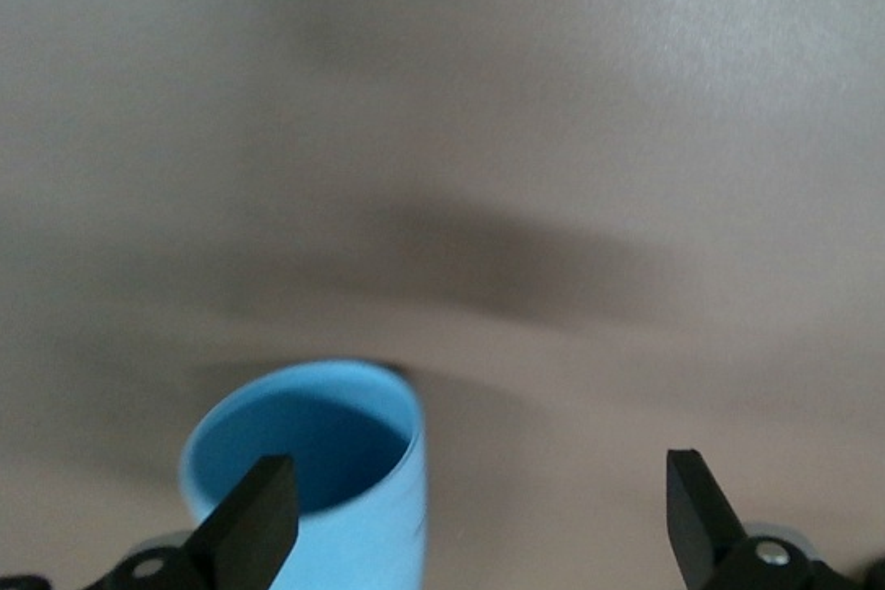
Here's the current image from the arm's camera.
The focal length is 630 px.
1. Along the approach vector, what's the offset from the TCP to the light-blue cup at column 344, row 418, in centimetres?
8.7 centimetres.
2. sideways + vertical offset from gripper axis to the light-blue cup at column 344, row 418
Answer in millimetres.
Shift 60 millimetres to the left and 25 millimetres down.
